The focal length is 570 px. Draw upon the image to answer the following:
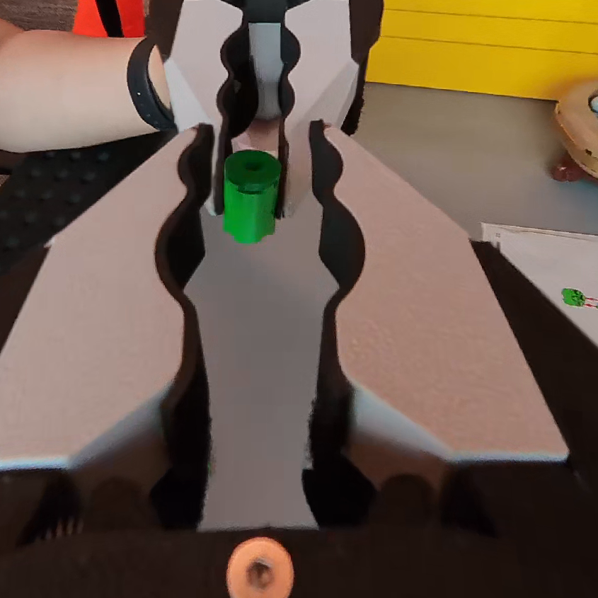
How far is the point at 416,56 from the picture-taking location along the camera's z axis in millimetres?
446

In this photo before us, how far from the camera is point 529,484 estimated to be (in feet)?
0.224

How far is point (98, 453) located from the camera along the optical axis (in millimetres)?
68

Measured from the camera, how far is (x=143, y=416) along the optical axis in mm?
72

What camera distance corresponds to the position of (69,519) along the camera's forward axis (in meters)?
0.071

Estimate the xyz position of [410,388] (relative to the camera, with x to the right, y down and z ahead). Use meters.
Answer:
(0.013, 0.010, 0.076)

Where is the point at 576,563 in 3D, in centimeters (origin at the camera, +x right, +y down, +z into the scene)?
(2.6, 2.4, 6.3)

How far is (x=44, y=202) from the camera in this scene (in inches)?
14.94

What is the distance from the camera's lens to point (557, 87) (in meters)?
0.445

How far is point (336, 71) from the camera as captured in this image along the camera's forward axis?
18.1 centimetres

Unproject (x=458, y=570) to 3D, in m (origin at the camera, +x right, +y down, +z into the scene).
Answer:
(0.014, 0.023, 0.058)

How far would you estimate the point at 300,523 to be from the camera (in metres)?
0.292
